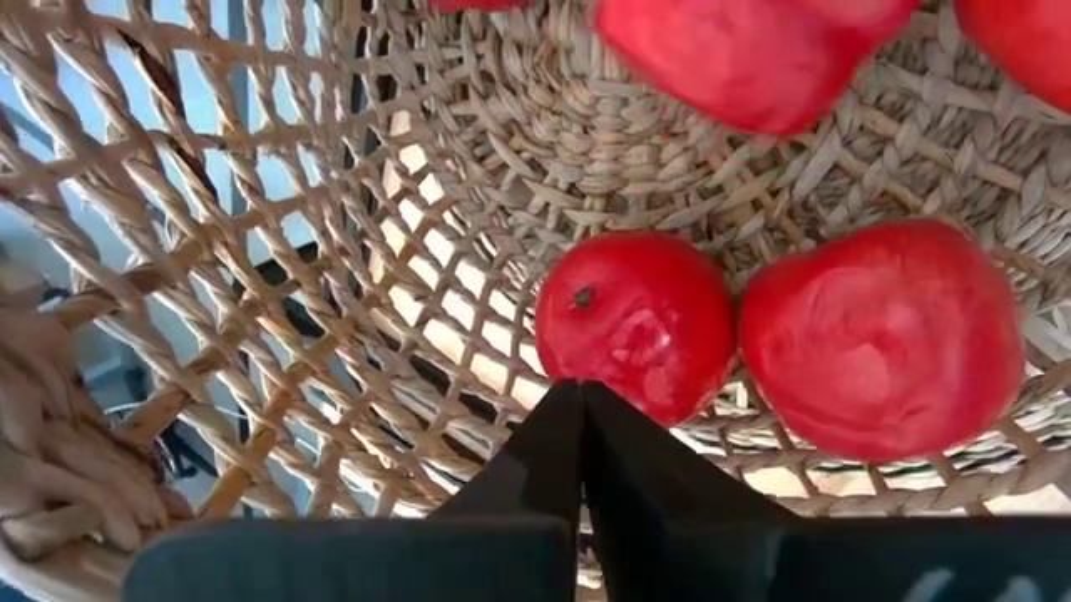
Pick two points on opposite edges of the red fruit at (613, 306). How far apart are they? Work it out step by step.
True size ≈ 7.5 cm
Endpoints: (546, 278), (732, 358)
Size in pixels = √((732 − 546)² + (358 − 278)²) = 202 px
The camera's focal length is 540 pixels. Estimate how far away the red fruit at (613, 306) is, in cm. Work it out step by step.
Depth = focal length × true size ÷ size in pixels = 540 × 7.5 ÷ 202 = 20.0 cm
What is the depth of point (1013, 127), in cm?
17.2
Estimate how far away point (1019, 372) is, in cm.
15.0
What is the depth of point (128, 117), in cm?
12.4
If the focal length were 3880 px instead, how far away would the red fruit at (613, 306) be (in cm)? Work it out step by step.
Depth = focal length × true size ÷ size in pixels = 3880 × 7.5 ÷ 202 = 144.1 cm
